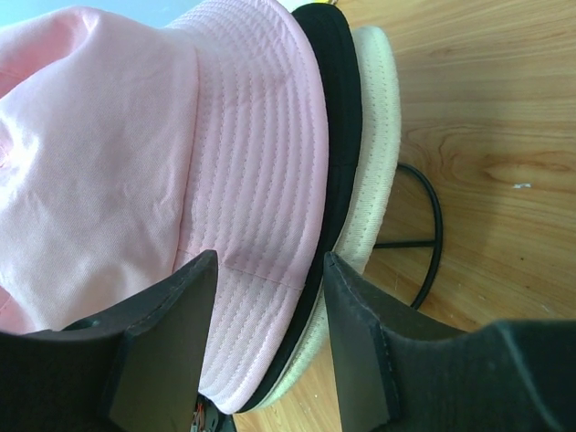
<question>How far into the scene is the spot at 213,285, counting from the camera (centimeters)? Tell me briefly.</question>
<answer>The distance from the camera to the spot at 213,285 is 13.8 cm.</answer>
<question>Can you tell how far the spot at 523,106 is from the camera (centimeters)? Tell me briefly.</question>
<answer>The depth of the spot at 523,106 is 20.6 cm.</answer>
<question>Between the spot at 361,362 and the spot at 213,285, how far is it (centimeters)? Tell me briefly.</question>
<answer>Taking depth into account, the spot at 213,285 and the spot at 361,362 are 7.6 cm apart.</answer>
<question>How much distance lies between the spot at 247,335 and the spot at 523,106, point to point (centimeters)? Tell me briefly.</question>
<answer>Straight-line distance, the spot at 247,335 to the spot at 523,106: 20.0 cm.</answer>
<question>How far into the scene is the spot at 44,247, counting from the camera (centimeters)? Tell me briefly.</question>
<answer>The spot at 44,247 lies at roughly 15.2 cm from the camera.</answer>
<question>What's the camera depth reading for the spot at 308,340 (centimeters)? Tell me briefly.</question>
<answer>The spot at 308,340 sits 15.2 cm from the camera.</answer>
